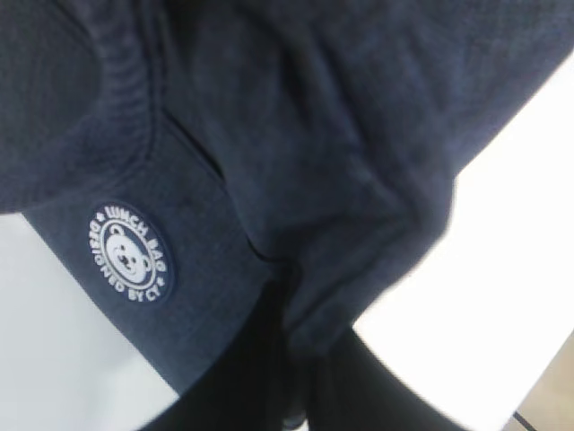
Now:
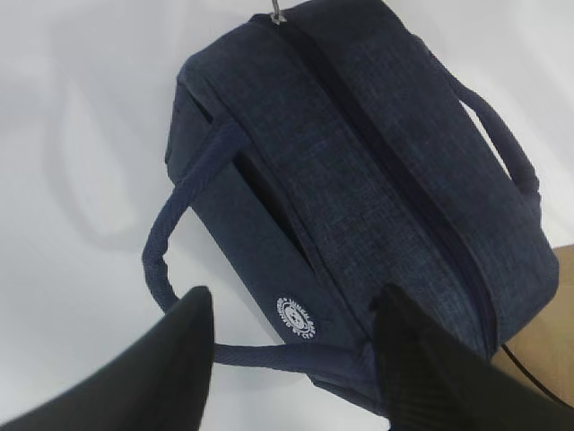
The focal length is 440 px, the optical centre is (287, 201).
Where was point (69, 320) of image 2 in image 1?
out of view
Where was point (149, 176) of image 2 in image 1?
out of view
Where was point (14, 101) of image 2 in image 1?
out of view
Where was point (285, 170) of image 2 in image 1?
out of view
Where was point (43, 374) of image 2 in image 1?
out of view
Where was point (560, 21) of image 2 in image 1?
out of view
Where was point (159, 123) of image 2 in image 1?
out of view
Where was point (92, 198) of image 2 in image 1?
out of view
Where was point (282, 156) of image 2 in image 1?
out of view
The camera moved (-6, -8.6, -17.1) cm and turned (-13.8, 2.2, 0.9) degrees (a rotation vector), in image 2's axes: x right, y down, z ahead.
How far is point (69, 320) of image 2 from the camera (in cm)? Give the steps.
In image 1: out of view, so can't triangulate
Estimated depth ≈ 33.9 cm
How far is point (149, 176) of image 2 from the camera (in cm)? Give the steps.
In image 1: out of view, so can't triangulate
Estimated depth ≈ 36.4 cm
